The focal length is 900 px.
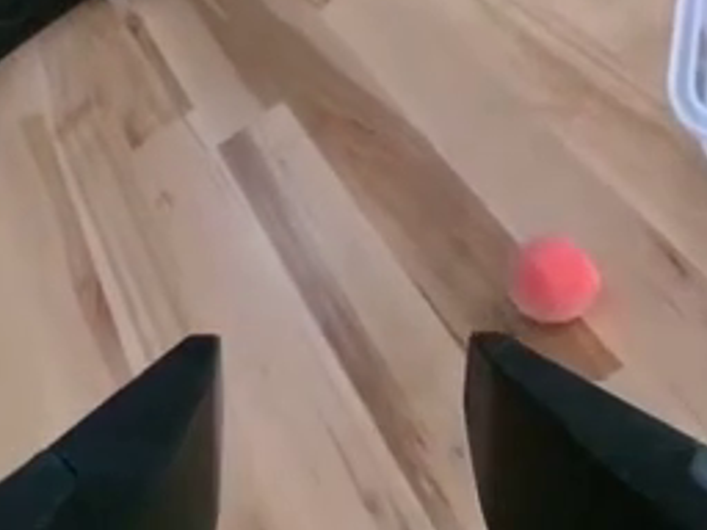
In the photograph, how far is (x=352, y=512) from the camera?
0.344 metres

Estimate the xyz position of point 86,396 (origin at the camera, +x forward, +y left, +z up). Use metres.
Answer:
(0.425, 0.128, -0.063)

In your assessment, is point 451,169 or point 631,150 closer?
point 631,150

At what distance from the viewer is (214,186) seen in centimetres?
46.9

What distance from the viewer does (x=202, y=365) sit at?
0.096 m

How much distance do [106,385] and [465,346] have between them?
0.174 meters

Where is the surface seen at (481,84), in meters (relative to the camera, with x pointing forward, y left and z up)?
(0.433, -0.060, 0.087)

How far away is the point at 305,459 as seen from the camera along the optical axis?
36.3 centimetres

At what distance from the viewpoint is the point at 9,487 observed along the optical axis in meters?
0.067

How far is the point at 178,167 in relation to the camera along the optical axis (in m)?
0.488

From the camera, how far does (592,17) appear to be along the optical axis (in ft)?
1.408

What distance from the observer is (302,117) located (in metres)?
0.470

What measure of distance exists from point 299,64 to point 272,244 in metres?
0.119

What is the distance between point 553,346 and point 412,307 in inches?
2.42

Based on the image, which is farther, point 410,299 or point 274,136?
point 274,136

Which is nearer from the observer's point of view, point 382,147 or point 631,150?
point 631,150

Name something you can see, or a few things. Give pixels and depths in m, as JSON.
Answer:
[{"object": "small pink ball", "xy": [559, 280], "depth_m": 0.339}]

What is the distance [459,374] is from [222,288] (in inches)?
5.06
